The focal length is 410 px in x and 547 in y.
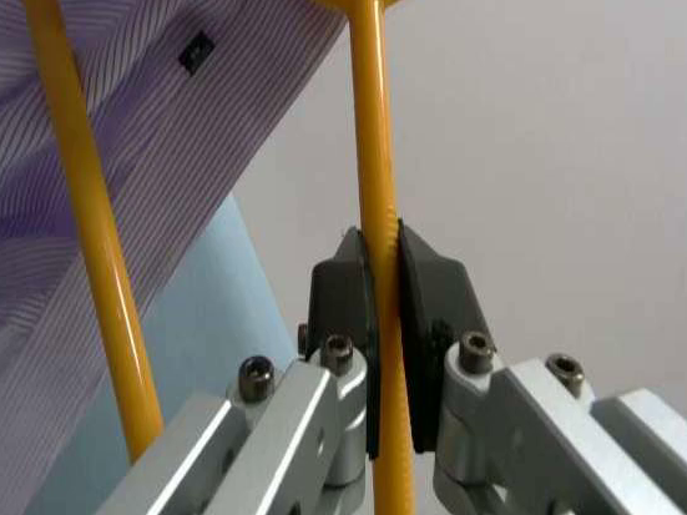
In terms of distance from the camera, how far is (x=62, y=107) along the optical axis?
0.133 meters

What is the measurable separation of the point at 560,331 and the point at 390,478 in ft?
1.751

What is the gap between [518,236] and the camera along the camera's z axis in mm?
576

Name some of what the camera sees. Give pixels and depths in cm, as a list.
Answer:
- thin rod (370, 121): 13.1 cm

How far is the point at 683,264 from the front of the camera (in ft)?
1.987

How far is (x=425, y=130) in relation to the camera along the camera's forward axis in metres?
0.576

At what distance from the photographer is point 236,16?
0.493 ft

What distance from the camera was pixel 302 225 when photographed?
1.777ft

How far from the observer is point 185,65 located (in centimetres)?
15.2

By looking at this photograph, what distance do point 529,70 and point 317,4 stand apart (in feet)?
1.834

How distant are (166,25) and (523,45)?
594mm

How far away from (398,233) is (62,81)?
0.388 ft

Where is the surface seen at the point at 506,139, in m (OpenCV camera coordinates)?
(0.238, -0.129, 0.588)

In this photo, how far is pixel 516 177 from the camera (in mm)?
584

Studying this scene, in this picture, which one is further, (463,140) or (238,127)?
(463,140)

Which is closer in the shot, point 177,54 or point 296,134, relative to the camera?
point 177,54

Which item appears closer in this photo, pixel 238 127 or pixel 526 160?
pixel 238 127

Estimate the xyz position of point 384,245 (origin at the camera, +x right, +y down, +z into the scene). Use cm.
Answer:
(1.3, -0.3, 12.8)
